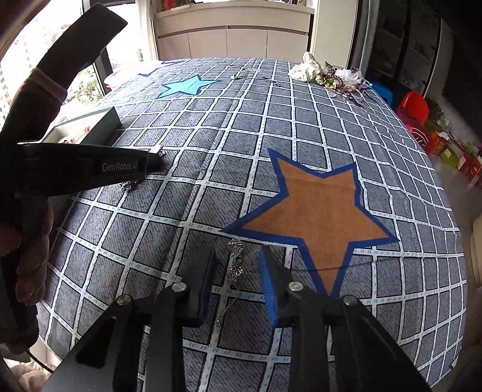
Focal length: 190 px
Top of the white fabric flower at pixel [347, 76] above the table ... 5.0 cm.
